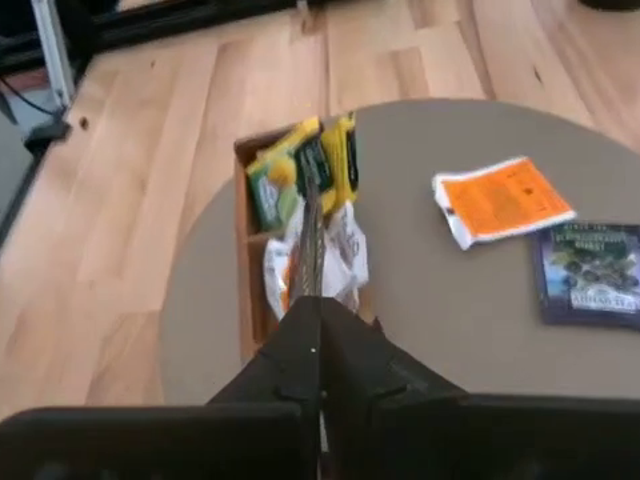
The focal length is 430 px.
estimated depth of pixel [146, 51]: 22.3 in
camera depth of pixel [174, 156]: 16.9 in
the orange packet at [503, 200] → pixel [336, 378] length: 11.1 in
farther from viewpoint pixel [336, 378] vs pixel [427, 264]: Pixel [427, 264]
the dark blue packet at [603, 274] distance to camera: 11.2 in
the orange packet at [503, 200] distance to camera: 12.8 in
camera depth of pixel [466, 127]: 15.0 in
